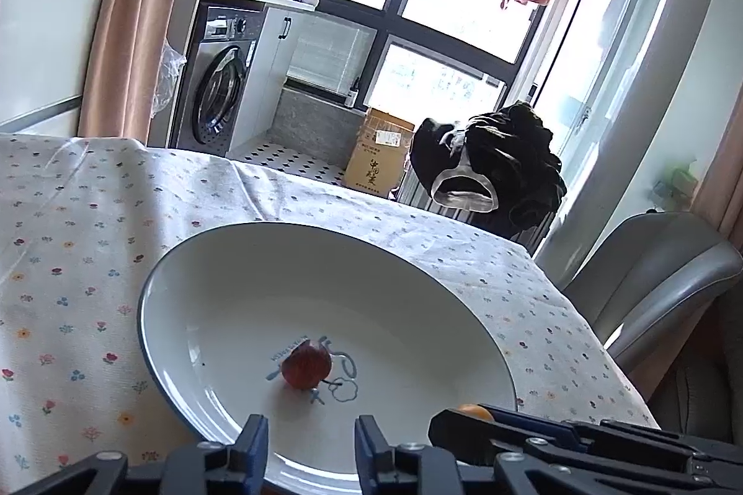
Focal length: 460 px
[request] Edge to edge, how wide is the red fruit at 307,366?
[reply] 0.027 meters
[request] Estimate the distance from the camera to the red fruit at 307,366.
[reply] 0.235 meters
[request] How much distance separates the camera from the plate?
[reply] 0.266 meters
